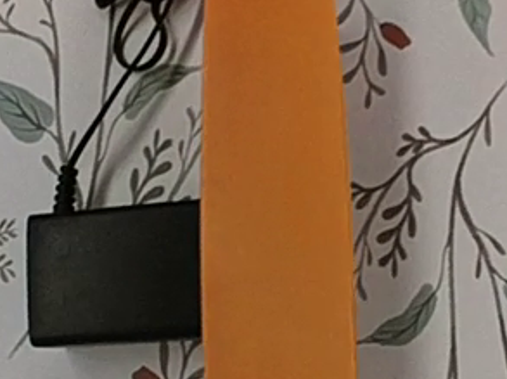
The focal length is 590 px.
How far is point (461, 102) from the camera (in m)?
0.18
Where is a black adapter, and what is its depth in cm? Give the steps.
Pixel: (113, 274)
Edge pixels: (111, 209), (118, 342)
Apparent size = √((118 − 111)² + (342 − 209)²) = 133 px
True size ≈ 3.3 cm
Distance from the camera = focal length × true size ÷ apparent size = 590 × 3.3 ÷ 133 = 14.6 cm
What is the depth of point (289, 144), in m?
0.12
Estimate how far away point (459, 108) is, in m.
0.18
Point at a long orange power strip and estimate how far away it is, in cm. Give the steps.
Pixel: (274, 199)
Edge pixels: (203, 284), (352, 279)
Apparent size = √((352 − 203)² + (284 − 279)²) = 149 px
True size ≈ 3.1 cm
Distance from the camera = focal length × true size ÷ apparent size = 590 × 3.1 ÷ 149 = 12.3 cm
